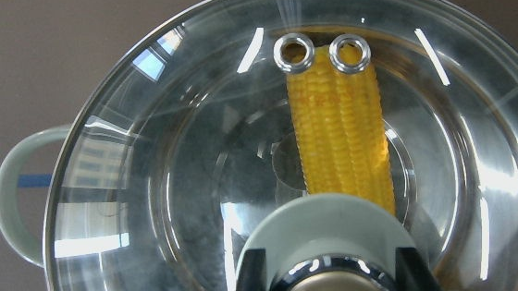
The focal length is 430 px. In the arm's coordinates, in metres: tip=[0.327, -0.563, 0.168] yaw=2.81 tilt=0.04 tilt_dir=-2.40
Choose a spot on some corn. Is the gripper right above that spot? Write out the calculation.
Corn: at (336, 109)
Going straight down, the gripper lands at: (330, 271)
Gap right in the picture: about 0.010 m
Gap up in the picture: about 0.057 m
Picture right, in the arm's axes = (cos(yaw), sin(yaw)) = (cos(2.81), sin(2.81)) = (-0.946, 0.326)
Picture up, in the arm's axes = (-sin(yaw), cos(yaw)) = (-0.326, -0.946)
Move = gap right * picture right + gap up * picture up = 0.010 * (-0.946, 0.326) + 0.057 * (-0.326, -0.946) = (-0.028, -0.051) m
Target = tip + move = (0.327, -0.563) + (-0.028, -0.051) = (0.299, -0.614) m
Length of the move = sqrt((-0.028)^2 + (-0.051)^2) = 0.058 m
Lined up (within 0.02 m)? 0.058 >= 0.02, so no
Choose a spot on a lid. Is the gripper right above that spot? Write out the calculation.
Lid: at (167, 178)
Going straight down, the gripper lands at: (330, 271)
Gap right in the picture: about -0.085 m
Gap up in the picture: about 0.018 m
Picture right, in the arm's axes = (cos(yaw), sin(yaw)) = (cos(2.81), sin(2.81)) = (-0.946, 0.326)
Picture up, in the arm's axes = (-sin(yaw), cos(yaw)) = (-0.326, -0.946)
Move = gap right * picture right + gap up * picture up = -0.085 * (-0.946, 0.326) + 0.018 * (-0.326, -0.946) = (0.075, -0.045) m
Target = tip + move = (0.327, -0.563) + (0.075, -0.045) = (0.402, -0.608) m
Length of the move = sqrt(0.075^2 + (-0.045)^2) = 0.087 m
Lined up (within 0.02 m)? 0.087 >= 0.02, so no
